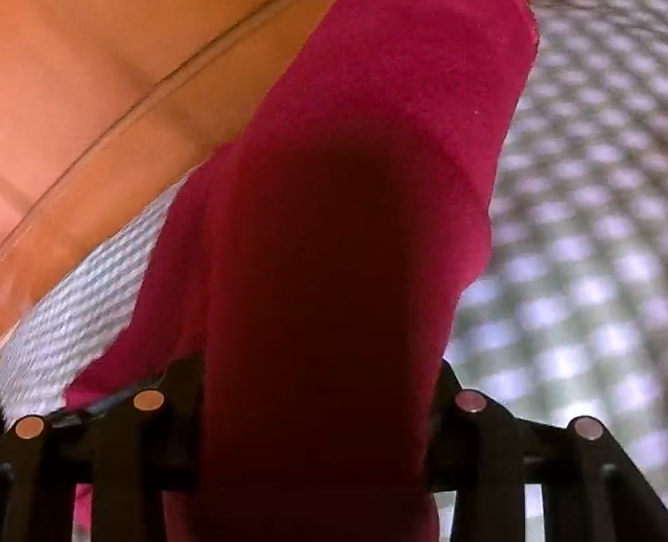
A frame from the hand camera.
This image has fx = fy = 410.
**Question:** Determine whether pixel <190, 52> or pixel <47, 199> is closer to the camera.
**Answer:** pixel <190, 52>

**Question:** What's farther from the viewpoint: pixel <67, 76> or the wooden wardrobe at <39, 11>?
**Answer:** pixel <67, 76>

**Question:** Need the closer of pixel <562, 138> and pixel <71, 317> to the camera.
**Answer:** pixel <562, 138>

**Question:** How far is pixel <47, 199> from the wooden wardrobe at <39, 11>? Roughly is fine. Say it as you would aloud.
**Answer:** thirty-five centimetres

**Question:** Who's farther from the camera here, pixel <524, 174> or pixel <310, 357>?
**Answer:** pixel <524, 174>

**Question:** Based on this photo, what's the distance between pixel <67, 76> and pixel <524, 174>? Roughly is fine. Say it as you would aloud.
**Answer:** fifty-seven centimetres

**Question:** Based on this photo, what's the distance between pixel <71, 317> and pixel <310, 357>? Roughly is fine. Say it as you would aloud.
**Answer:** sixty-one centimetres

